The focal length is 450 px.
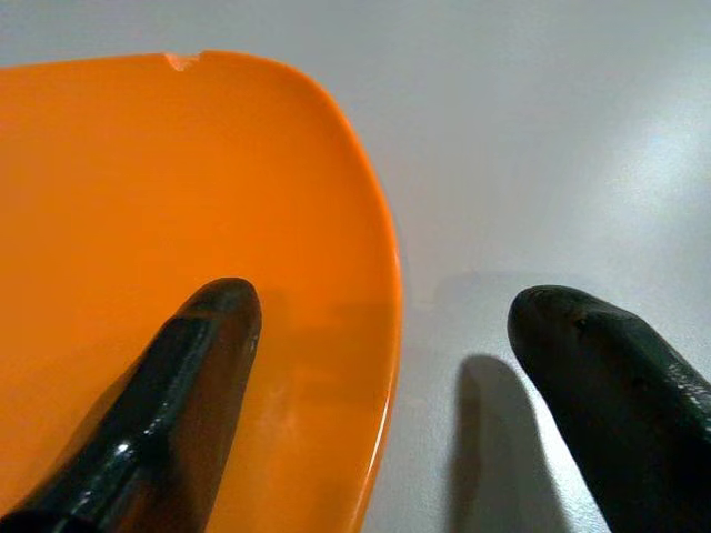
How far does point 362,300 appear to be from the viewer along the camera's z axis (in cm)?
10.4

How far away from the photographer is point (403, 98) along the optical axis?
178 mm

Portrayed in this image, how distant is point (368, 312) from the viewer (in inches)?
4.00

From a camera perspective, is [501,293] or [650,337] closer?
[650,337]

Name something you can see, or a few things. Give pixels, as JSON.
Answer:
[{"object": "plate", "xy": [167, 221]}]

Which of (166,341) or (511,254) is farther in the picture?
(511,254)

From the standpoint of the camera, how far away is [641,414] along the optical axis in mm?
63

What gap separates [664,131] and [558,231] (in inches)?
2.69

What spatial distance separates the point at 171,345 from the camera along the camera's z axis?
2.73 inches

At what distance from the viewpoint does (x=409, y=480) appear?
0.095 metres

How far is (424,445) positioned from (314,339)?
1.34 inches

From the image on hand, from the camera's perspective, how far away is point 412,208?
14.3 cm

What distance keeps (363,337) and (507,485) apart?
4.3 cm

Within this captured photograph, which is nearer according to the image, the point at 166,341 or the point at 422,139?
the point at 166,341

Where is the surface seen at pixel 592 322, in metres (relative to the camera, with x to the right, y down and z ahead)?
(0.040, 0.010, 0.075)

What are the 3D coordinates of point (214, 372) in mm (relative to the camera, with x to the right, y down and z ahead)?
(-22, 18, 72)

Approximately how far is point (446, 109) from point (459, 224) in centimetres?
5.9

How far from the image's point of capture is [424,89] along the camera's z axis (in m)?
0.182
